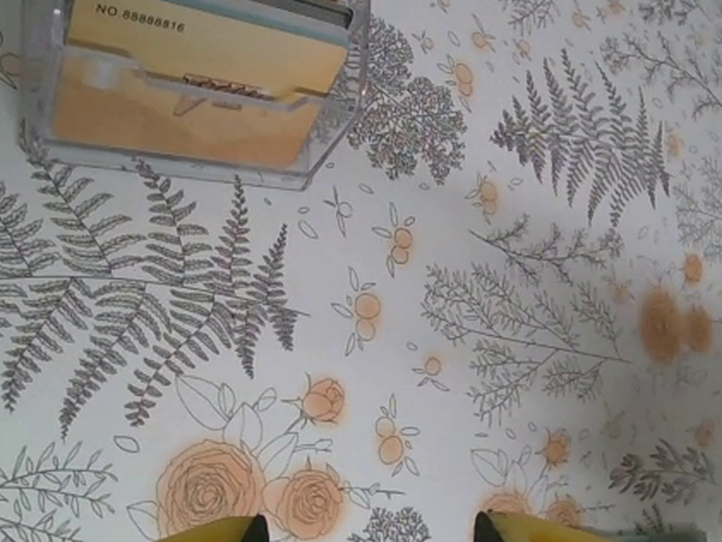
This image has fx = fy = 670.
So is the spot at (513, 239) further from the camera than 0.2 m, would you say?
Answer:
Yes
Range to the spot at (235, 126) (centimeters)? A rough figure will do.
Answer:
23
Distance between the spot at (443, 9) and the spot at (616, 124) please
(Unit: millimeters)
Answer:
139
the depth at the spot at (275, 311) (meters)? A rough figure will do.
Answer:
0.26
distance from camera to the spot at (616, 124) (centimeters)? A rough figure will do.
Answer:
40
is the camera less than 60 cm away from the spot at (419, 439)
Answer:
Yes
